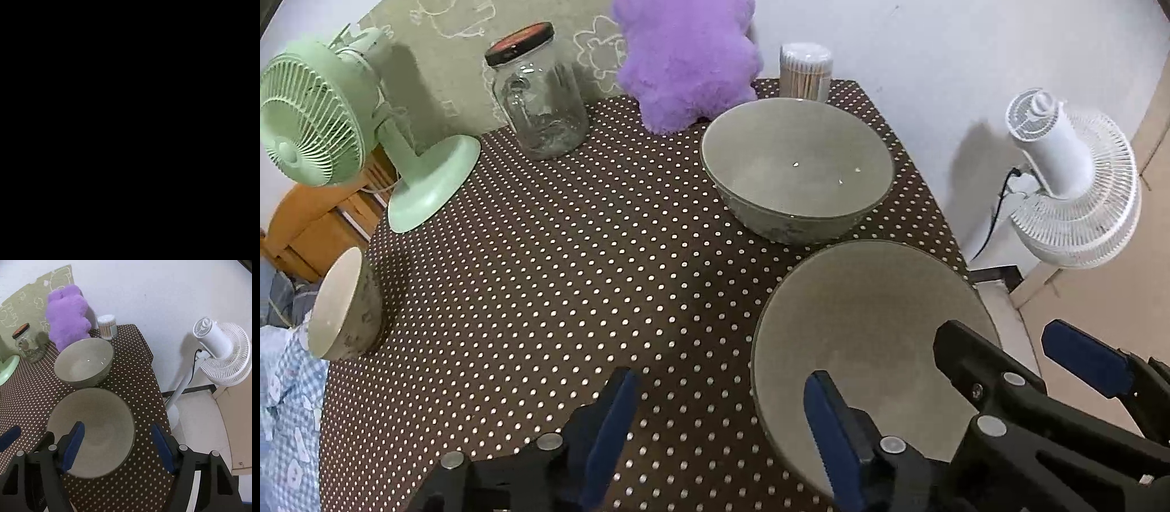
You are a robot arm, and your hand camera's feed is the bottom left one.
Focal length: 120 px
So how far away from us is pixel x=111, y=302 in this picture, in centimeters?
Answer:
Approx. 33.9 cm
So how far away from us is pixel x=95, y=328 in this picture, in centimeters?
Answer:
Approx. 41.2 cm
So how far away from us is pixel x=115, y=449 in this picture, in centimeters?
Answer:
Approx. 13.8 cm
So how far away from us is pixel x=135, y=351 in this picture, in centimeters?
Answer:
Approx. 31.8 cm
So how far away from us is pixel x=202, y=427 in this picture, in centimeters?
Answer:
Approx. 85.1 cm
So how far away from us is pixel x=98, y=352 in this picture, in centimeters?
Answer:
Approx. 25.0 cm
